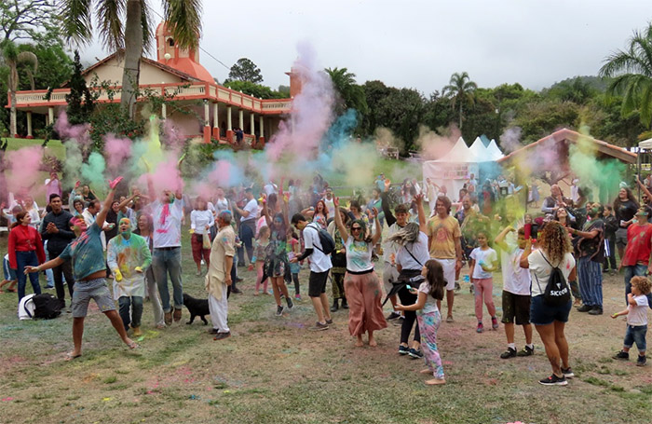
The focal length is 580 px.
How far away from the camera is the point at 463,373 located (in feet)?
19.7

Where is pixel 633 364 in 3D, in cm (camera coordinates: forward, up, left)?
(629, -166, -334)

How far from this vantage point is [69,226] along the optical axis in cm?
921

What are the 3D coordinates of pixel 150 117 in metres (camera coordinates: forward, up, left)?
(13.74, 2.23, 4.16)

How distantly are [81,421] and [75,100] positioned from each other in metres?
14.2

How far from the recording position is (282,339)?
24.5 feet

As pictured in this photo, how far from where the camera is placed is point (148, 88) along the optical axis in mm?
15109

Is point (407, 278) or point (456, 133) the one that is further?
point (456, 133)

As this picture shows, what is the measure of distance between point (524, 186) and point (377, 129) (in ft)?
32.5

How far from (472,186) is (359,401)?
10747mm

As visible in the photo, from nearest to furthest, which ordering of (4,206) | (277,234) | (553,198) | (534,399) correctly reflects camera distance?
1. (534,399)
2. (277,234)
3. (553,198)
4. (4,206)

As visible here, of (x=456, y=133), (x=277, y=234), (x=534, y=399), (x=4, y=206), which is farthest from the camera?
(x=456, y=133)

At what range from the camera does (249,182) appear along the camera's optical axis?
16219mm

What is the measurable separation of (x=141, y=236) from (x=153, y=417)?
3.38 m

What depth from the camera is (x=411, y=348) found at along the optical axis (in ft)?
21.6

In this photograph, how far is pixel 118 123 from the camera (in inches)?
542

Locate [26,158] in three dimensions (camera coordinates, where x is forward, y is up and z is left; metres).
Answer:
(15.31, 1.40, 7.91)

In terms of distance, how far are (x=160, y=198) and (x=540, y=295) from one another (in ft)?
17.4

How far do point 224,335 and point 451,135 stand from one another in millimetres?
22889

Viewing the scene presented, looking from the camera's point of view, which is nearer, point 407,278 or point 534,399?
point 534,399

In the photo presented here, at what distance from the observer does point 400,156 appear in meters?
23.0

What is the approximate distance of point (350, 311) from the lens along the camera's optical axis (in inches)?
281

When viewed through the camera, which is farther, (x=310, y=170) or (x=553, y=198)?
(x=310, y=170)
